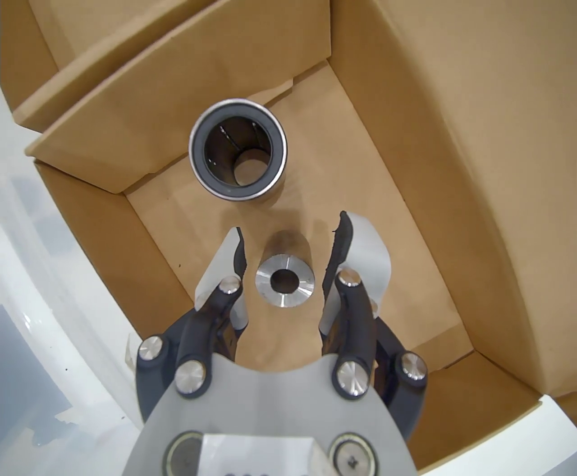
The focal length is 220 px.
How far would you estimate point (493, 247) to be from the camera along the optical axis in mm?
116

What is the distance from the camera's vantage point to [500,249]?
11.2 cm

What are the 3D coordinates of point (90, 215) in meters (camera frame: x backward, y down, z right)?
(-0.139, -0.010, -0.127)

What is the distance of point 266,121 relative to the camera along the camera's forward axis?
4.16 inches

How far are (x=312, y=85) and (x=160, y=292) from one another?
198 mm

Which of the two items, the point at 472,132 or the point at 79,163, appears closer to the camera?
the point at 472,132

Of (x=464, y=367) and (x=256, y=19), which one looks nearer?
(x=256, y=19)

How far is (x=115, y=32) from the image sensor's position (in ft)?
0.34

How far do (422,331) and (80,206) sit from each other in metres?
0.28

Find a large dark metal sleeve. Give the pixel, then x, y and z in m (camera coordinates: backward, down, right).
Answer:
(225, 148), at (-0.140, -0.053, -0.037)

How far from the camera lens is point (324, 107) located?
0.17 metres

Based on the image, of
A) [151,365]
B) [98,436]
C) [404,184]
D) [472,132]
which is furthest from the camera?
[98,436]

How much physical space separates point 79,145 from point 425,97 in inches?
7.94

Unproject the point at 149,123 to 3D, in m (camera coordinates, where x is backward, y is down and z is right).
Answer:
(-0.137, -0.070, -0.086)

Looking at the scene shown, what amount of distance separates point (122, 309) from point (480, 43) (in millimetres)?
229

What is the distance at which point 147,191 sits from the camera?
0.18 m

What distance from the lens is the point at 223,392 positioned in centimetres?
5.5

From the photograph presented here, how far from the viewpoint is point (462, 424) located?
14.3cm

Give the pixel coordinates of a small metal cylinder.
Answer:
[265, 280]
